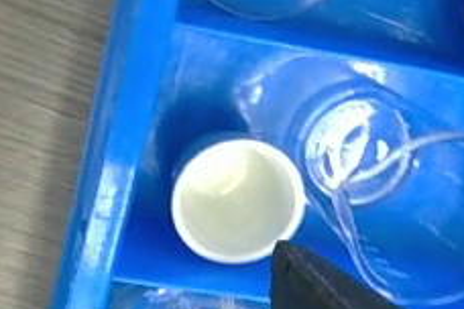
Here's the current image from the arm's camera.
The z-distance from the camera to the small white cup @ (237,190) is 27.2 centimeters.
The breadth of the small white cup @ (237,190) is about 4.6 centimeters.
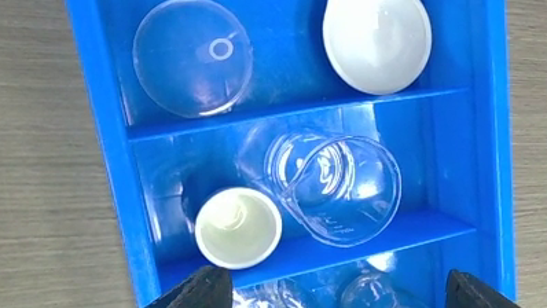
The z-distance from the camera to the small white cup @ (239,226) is 29.0 centimeters.
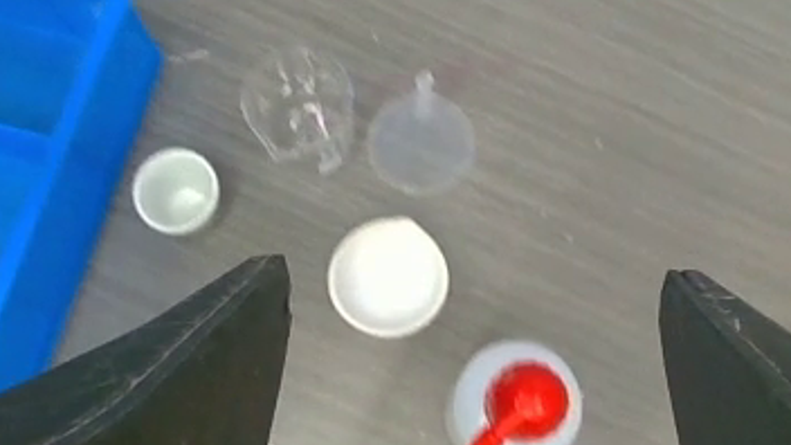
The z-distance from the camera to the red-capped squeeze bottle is 35.0 centimeters.
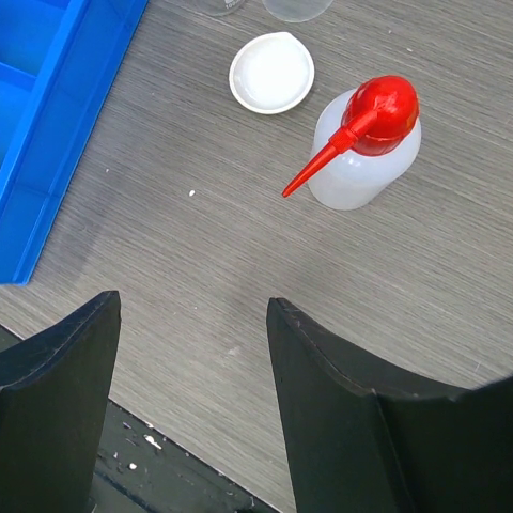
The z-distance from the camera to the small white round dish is 33.3 centimeters.
